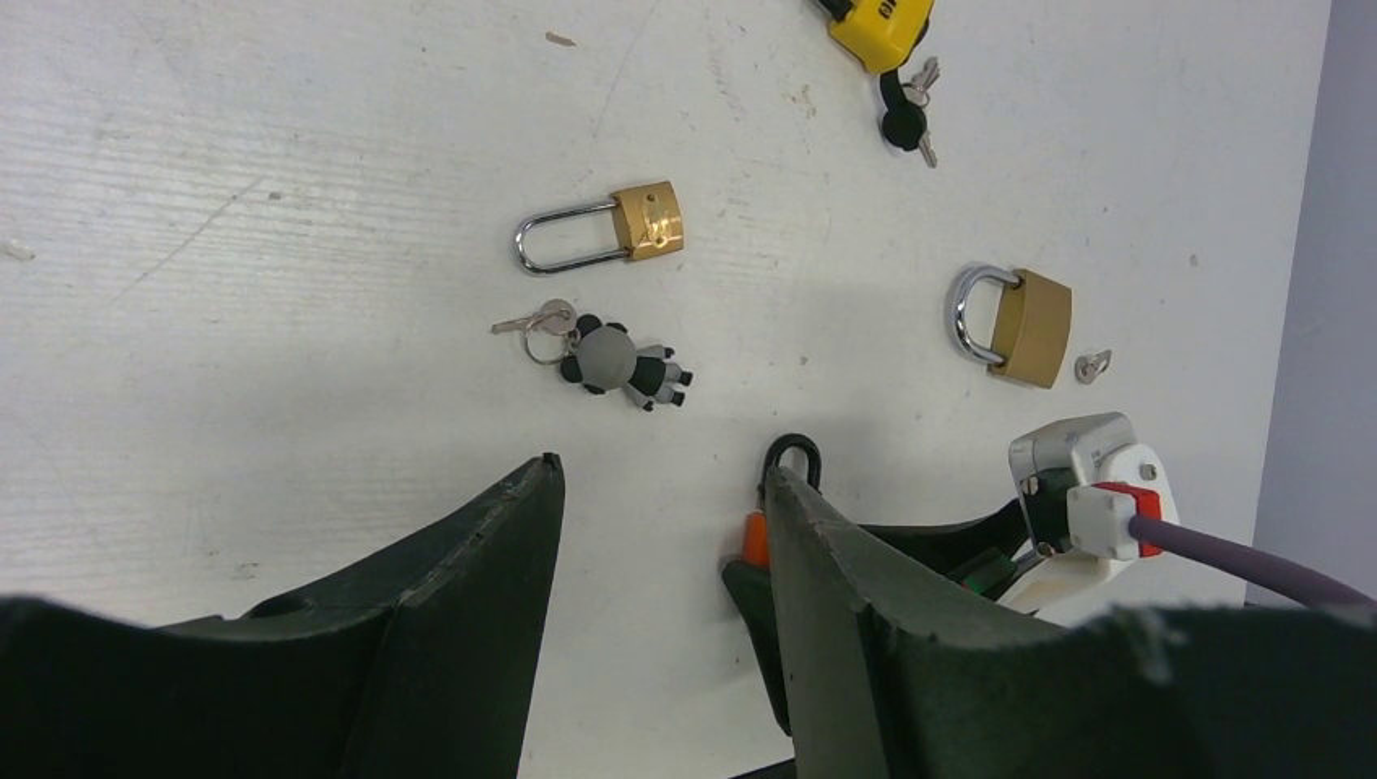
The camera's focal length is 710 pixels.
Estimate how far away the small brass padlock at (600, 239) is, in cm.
29.4
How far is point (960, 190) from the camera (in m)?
0.405
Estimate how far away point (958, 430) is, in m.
0.428
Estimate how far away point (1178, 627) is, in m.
0.033
